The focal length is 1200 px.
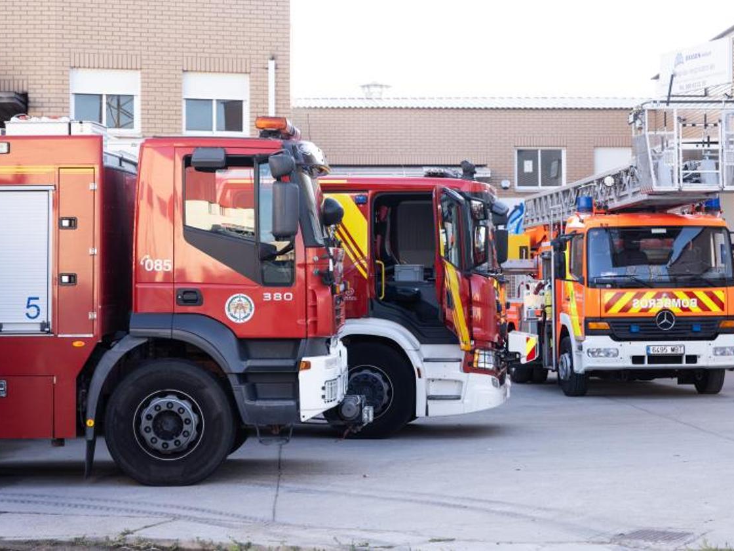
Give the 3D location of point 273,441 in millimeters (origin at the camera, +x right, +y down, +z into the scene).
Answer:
(-759, 1350, 9747)

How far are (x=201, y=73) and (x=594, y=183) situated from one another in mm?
6497

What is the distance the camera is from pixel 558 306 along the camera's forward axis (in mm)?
19076

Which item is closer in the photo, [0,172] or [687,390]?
[0,172]

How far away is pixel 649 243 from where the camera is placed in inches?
686

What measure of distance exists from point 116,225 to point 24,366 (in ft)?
4.52

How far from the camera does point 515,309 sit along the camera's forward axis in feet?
70.8

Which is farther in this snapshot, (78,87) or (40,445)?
(78,87)

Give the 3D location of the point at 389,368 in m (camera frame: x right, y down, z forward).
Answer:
(0.24, 0.98, 12.62)

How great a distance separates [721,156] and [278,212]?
9396mm

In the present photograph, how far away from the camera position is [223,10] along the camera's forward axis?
1900cm

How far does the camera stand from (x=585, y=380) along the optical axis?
722 inches

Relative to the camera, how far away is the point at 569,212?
20152mm

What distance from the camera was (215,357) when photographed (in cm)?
958

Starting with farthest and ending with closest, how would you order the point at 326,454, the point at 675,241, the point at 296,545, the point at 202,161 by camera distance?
the point at 675,241 > the point at 326,454 > the point at 202,161 > the point at 296,545

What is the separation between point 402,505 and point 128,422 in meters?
2.32

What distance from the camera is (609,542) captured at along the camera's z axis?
7.67 meters

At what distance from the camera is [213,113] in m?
19.3

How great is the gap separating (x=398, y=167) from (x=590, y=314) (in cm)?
1309

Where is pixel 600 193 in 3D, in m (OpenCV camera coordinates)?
(3.66, -1.29, 18.74)

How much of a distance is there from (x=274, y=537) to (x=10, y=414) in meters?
2.93

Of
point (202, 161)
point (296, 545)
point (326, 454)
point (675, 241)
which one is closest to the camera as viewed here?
point (296, 545)

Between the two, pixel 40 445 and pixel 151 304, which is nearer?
pixel 151 304
